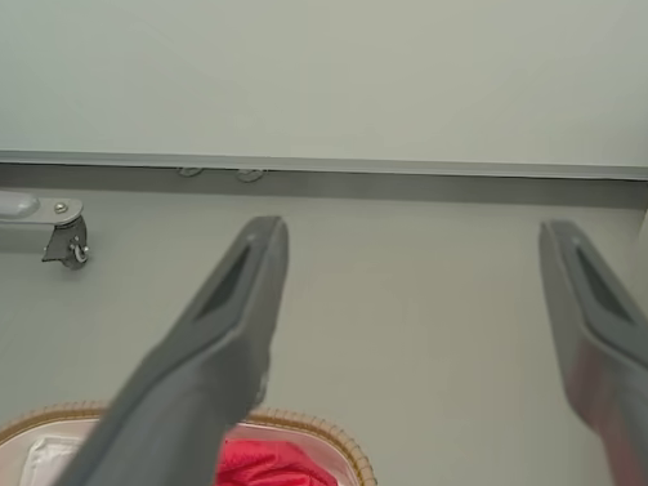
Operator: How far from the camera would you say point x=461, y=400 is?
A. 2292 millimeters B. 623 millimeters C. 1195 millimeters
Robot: B
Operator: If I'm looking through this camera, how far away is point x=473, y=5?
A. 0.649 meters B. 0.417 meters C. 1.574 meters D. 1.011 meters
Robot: A
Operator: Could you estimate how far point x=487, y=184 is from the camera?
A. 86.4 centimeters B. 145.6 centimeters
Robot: A
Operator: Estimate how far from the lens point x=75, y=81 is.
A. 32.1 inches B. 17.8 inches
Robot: A
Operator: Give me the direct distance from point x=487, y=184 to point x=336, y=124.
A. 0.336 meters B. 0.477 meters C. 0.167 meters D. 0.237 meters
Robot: D
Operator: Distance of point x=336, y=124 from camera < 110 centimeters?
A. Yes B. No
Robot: A
